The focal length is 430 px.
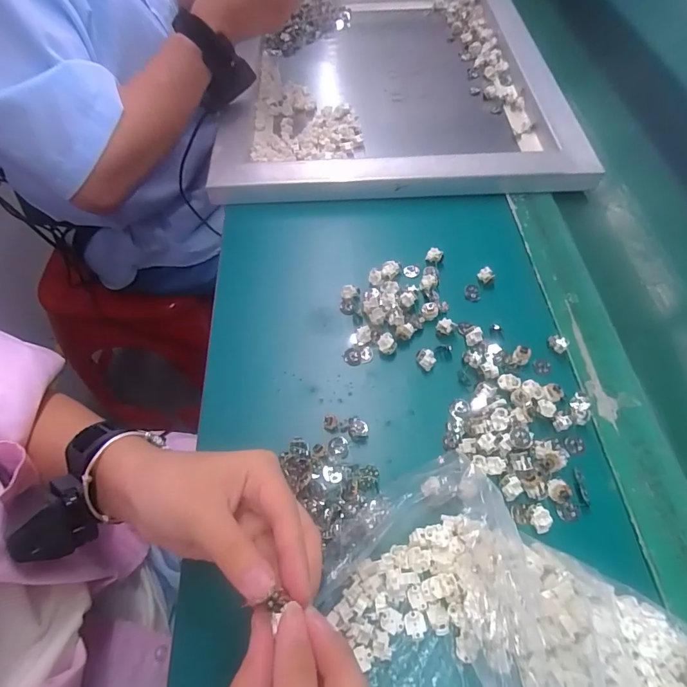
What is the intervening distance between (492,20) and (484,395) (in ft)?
2.057

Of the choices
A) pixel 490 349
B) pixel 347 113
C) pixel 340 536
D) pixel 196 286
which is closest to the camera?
pixel 340 536

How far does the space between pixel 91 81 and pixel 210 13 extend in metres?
0.137

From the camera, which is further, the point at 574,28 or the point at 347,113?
the point at 574,28

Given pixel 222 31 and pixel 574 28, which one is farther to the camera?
pixel 574 28

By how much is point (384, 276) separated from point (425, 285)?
0.127 ft

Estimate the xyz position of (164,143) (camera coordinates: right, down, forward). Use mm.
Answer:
(-188, -210, 455)

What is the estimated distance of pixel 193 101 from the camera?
45.6cm

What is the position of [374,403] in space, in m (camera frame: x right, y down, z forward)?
(0.025, 0.048, 0.349)

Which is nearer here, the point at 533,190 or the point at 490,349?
the point at 490,349

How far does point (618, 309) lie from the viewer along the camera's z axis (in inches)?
16.28

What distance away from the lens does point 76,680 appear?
0.245m

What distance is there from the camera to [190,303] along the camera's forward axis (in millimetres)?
770

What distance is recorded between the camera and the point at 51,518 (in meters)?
0.249

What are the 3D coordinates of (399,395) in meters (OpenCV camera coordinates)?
(0.046, 0.042, 0.354)

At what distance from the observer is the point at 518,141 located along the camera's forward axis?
1.737ft

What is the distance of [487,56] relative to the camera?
0.608 metres

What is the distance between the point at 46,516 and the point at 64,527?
0.042 feet

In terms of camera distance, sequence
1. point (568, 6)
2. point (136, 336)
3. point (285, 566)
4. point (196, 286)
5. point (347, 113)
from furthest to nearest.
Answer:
point (568, 6)
point (136, 336)
point (196, 286)
point (347, 113)
point (285, 566)

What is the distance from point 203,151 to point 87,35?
19.1 centimetres

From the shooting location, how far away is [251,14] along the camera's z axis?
0.445 metres

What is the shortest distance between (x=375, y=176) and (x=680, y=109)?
1.335ft

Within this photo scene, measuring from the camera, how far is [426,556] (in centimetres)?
27.5
